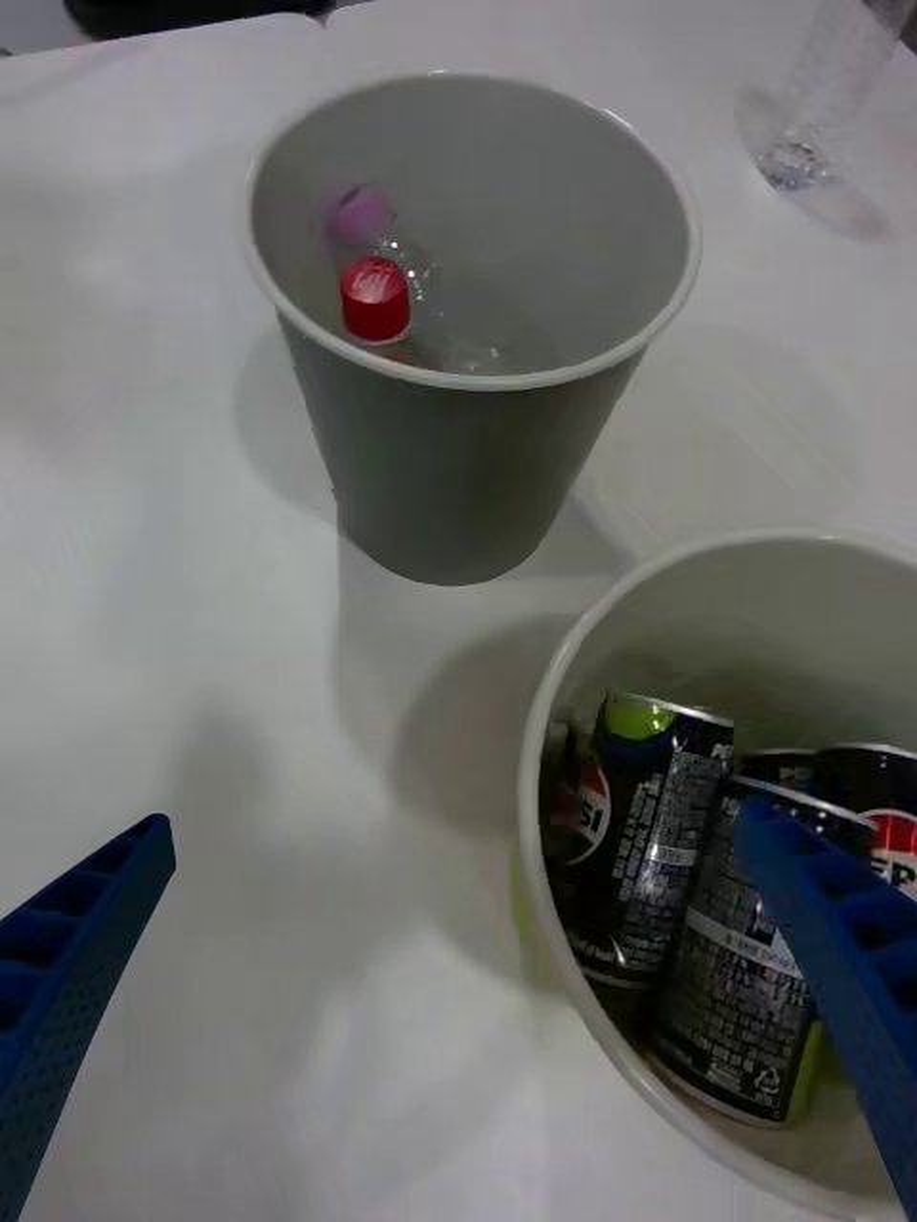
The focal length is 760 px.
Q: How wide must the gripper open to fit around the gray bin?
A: I'd estimate 0.191 metres.
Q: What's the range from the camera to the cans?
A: About 0.270 metres from the camera.
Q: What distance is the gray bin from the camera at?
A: About 0.385 metres from the camera.
